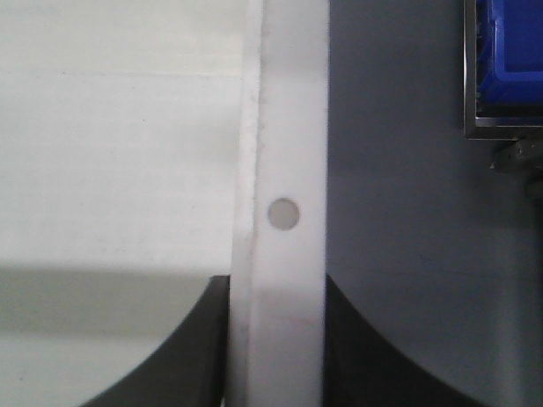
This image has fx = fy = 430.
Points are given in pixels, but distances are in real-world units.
1. How far is the spot at pixel 179,192 located from the spot at pixel 149,360? Reply in plain English.
Estimated: 22.9 cm.
2. Estimate the distance that separates the spot at pixel 106,151 and the spot at pixel 462,216. Reply in plain English.
They're about 96.2 cm apart.
3. Guess how far the spot at pixel 149,360 is from the lens. Reply in plain English.
Roughly 7.3 cm.
4. Which of the two, the spot at pixel 467,213 or the spot at pixel 106,151, is further from the camera? Reply in plain English.
Farther: the spot at pixel 467,213
5. Give an estimate of the distance between the spot at pixel 467,213 and the spot at pixel 147,17. Reply in plain English.
The distance is about 99.9 cm.
6. Okay, the spot at pixel 147,17 versus the spot at pixel 84,66: which one's closer to the camera? Reply in plain English.
Should be the spot at pixel 147,17.
